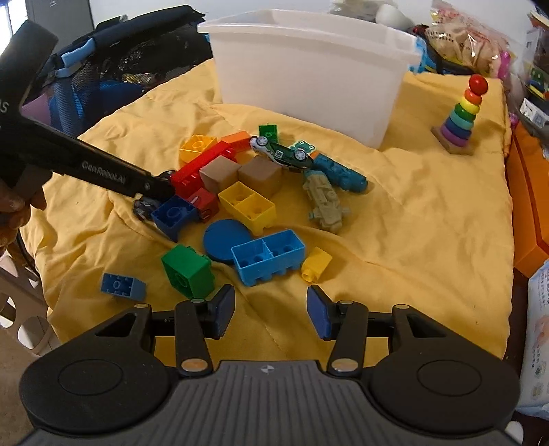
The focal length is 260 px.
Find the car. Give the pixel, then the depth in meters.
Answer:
(142,208), 0.213 meters

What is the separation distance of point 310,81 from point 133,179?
0.694 ft

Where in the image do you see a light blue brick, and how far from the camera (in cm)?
(268, 256), 17.8 cm

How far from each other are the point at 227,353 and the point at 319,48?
281mm

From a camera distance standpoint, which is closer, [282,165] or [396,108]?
[282,165]

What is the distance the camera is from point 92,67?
364 millimetres

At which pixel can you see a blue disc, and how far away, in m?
[226, 237], 0.200 m

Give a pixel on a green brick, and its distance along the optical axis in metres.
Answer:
(189, 271), 0.158 metres

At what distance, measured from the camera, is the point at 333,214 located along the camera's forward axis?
0.685ft

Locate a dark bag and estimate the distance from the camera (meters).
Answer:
[120, 51], 0.405 meters

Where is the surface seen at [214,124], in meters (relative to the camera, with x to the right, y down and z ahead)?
(-0.076, -0.140, 0.310)

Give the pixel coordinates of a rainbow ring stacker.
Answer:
(460, 113)

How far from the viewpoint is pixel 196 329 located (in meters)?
0.073

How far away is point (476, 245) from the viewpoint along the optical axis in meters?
0.198

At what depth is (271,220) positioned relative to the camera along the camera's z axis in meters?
0.203

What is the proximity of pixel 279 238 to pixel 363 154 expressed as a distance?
0.530 ft

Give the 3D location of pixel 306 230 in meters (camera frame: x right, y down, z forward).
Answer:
(0.028, -0.001, 0.209)

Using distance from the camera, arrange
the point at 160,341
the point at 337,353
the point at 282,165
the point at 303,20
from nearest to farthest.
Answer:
the point at 337,353, the point at 160,341, the point at 282,165, the point at 303,20

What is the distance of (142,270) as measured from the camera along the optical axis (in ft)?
0.620

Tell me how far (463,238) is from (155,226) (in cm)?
29.5

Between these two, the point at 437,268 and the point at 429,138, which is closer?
the point at 437,268

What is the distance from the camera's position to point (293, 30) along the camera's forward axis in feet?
0.638

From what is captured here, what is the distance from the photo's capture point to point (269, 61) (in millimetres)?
250
